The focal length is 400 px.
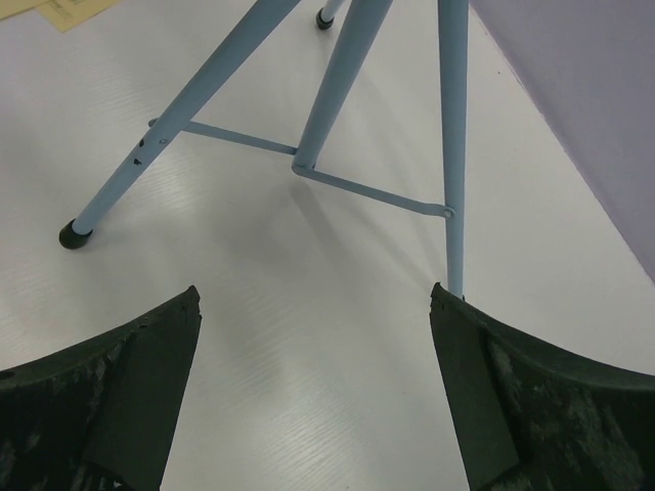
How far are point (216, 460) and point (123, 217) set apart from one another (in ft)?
0.705

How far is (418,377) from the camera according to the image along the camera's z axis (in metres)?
0.371

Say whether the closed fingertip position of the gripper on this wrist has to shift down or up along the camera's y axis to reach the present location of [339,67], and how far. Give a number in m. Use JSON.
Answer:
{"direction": "up", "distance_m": 0.127}

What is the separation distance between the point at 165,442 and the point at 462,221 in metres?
0.231

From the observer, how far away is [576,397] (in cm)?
6.2

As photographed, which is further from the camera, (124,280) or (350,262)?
(350,262)

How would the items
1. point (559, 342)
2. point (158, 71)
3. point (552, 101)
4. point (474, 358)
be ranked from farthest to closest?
point (552, 101) > point (559, 342) > point (158, 71) > point (474, 358)

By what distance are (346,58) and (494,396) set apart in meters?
0.201

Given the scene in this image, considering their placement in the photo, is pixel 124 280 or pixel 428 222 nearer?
pixel 124 280

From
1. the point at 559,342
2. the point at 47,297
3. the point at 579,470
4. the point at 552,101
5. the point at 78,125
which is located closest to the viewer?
the point at 579,470

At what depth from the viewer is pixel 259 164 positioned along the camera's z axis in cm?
39.0

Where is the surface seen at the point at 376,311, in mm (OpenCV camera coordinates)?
(43, 60, 378)

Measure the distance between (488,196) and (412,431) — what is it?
261 millimetres

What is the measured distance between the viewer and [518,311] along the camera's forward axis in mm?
417

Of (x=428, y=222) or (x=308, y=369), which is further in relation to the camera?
(x=428, y=222)

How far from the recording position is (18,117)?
34.4 cm

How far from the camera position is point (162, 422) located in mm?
114

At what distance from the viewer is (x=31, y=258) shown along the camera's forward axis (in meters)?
0.318

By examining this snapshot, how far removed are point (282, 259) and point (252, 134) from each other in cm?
13.0

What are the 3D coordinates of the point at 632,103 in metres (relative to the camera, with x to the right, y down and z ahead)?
(0.321, -0.153, 0.421)

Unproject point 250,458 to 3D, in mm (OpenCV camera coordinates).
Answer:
(-64, 168, 318)

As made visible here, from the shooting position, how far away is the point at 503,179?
46.0 centimetres

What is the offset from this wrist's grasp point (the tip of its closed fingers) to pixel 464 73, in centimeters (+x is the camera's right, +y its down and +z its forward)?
(7.3, -10.6, 4.9)

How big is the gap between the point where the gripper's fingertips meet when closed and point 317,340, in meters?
0.217

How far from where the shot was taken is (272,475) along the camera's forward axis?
0.318 m

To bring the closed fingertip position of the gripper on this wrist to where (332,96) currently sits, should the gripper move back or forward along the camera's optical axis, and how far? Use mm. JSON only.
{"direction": "forward", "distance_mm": 111}
